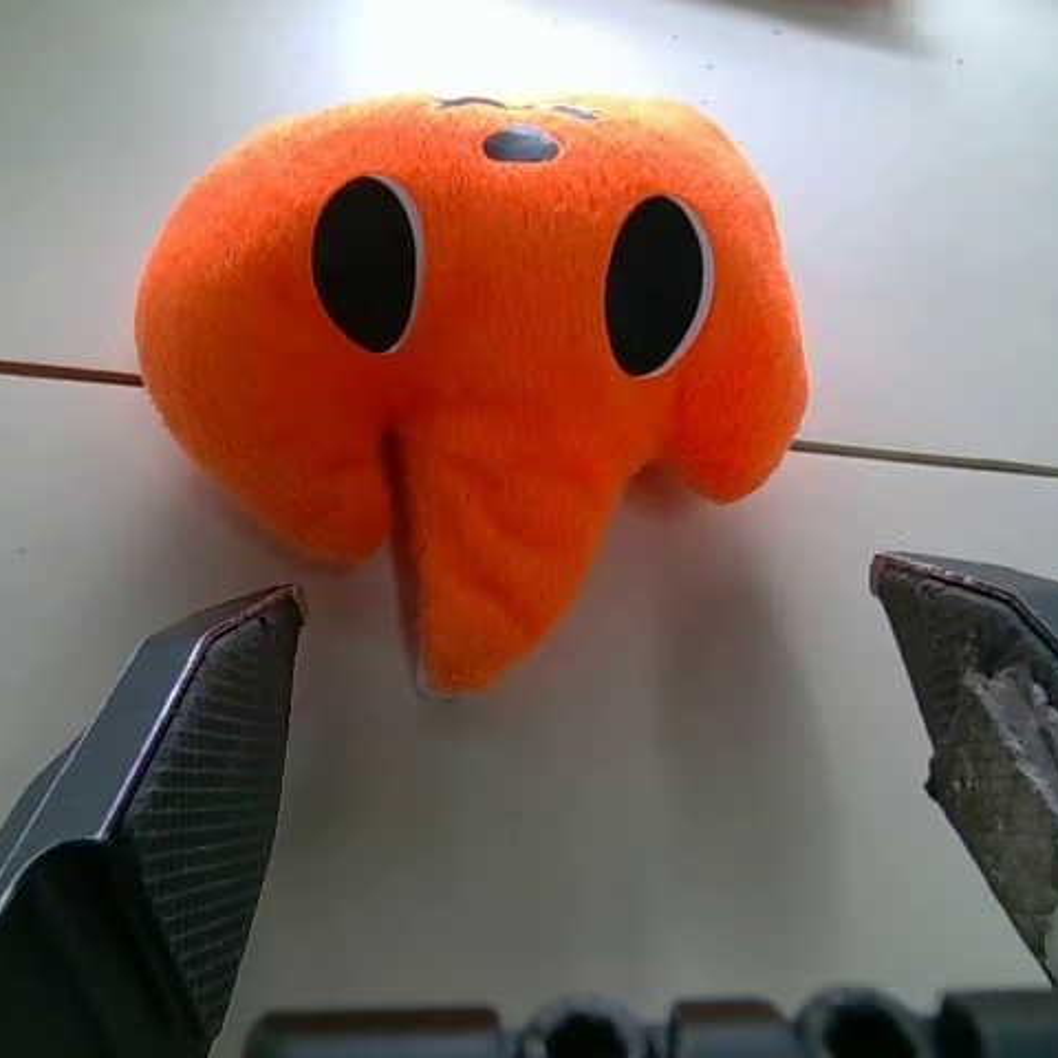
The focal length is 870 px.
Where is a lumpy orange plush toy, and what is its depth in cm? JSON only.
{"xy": [479, 307], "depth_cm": 10.6}
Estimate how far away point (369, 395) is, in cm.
11.2
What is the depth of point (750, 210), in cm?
11.6
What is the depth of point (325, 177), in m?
0.105
